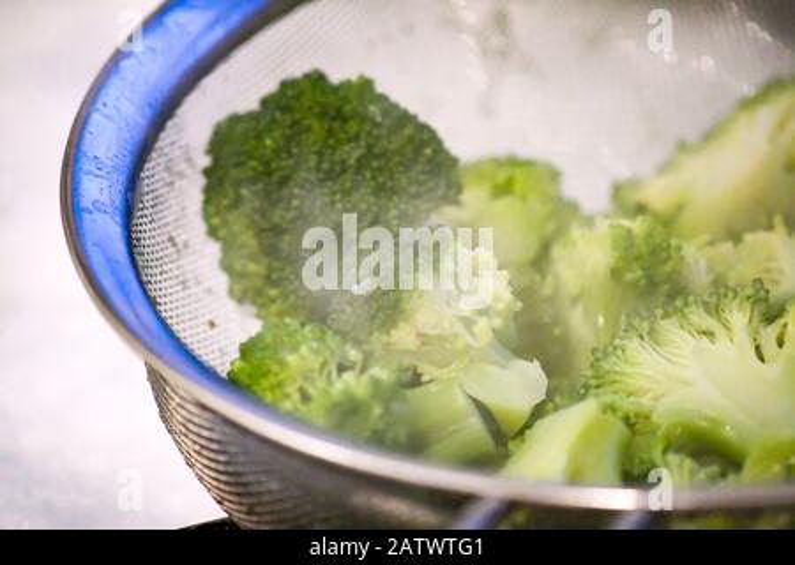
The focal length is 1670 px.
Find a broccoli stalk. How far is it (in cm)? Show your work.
Location: (573, 447)
Edge pixels: (507, 461), (628, 436)
Size in the image = sqrt((628 - 507)^2 + (461 - 436)^2) = 124 px
Physical size ≈ 2.6 cm
Distance = focal length * physical size / size in the image = 1670 * 2.6 / 124 = 35.0 cm
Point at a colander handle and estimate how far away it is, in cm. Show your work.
Location: (502, 507)
Edge pixels: (460, 514), (652, 519)
Size in the image = sqrt((652 - 460)^2 + (519 - 514)^2) = 192 px
Physical size ≈ 3.6 cm
Distance = focal length * physical size / size in the image = 1670 * 3.6 / 192 = 31.3 cm
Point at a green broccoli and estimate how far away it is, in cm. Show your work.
Location: (359, 394)
Edge pixels: (242, 348), (493, 444)
Size in the image = sqrt((493 - 242)^2 + (444 - 348)^2) = 269 px
Physical size ≈ 5.9 cm
Distance = focal length * physical size / size in the image = 1670 * 5.9 / 269 = 36.6 cm
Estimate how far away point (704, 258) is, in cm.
40.6
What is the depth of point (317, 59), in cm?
43.8
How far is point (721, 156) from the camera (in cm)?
42.7
